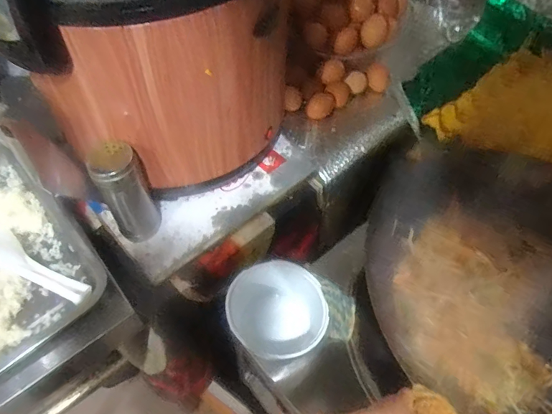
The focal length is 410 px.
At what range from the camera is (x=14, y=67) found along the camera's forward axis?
2.481 ft

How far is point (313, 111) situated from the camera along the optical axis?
76.3 centimetres

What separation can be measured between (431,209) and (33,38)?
1.833ft

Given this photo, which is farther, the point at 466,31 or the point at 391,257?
the point at 466,31

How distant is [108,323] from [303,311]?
278 mm

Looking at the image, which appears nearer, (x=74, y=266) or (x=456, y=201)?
(x=74, y=266)

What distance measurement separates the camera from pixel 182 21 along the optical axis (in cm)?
42.8

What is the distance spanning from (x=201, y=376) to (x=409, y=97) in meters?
0.65

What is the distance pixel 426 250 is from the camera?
590mm

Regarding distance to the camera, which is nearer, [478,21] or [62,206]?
[62,206]

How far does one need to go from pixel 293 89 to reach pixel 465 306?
0.47 metres

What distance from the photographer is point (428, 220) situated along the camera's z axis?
62.1 cm

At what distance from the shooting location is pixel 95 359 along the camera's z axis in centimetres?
52.2

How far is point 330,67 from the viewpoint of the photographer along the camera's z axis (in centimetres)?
74.9

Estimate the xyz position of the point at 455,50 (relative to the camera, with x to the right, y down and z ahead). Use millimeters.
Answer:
(375, -330, 898)

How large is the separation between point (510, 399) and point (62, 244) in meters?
0.61

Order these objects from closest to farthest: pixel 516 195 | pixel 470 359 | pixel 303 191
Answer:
pixel 470 359 → pixel 516 195 → pixel 303 191

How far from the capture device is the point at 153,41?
0.43 meters

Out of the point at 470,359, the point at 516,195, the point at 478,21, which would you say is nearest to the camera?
the point at 470,359

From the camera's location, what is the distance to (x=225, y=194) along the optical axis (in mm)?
678

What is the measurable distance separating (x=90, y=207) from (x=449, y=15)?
2.805 ft

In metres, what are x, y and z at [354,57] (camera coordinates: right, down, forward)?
(0.138, -0.267, 0.743)

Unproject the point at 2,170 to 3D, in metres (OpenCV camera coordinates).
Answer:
(-0.456, -0.061, 0.646)
